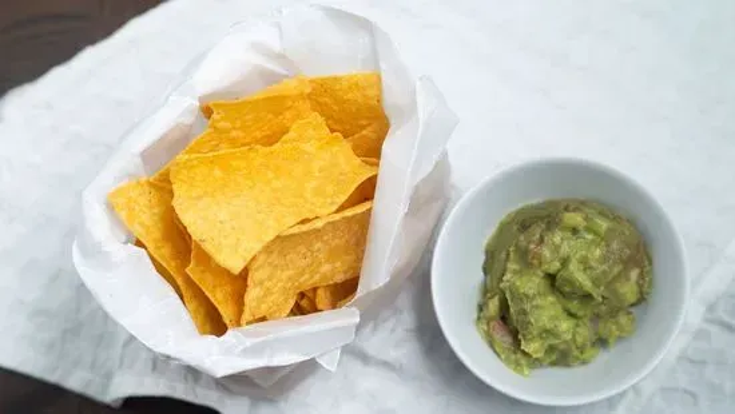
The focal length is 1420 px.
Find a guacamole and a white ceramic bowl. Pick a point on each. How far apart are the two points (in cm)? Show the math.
Guacamole: pixel (561, 283), depth ≈ 58.8 cm
White ceramic bowl: pixel (469, 279), depth ≈ 62.8 cm
Gap across the image ≈ 3.5 cm
Depth gap = 62.8 - 58.8 = 4.0 cm
Distance = sqrt(gap across the image^2 + depth gap^2) = sqrt(3.5^2 + 4.0^2) = 5.3 cm
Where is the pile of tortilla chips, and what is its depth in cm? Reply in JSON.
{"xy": [266, 202], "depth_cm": 59.0}
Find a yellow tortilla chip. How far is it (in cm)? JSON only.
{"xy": [262, 194], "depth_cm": 59.3}
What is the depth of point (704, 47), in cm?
67.0
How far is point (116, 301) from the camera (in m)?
0.576
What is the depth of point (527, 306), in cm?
58.6
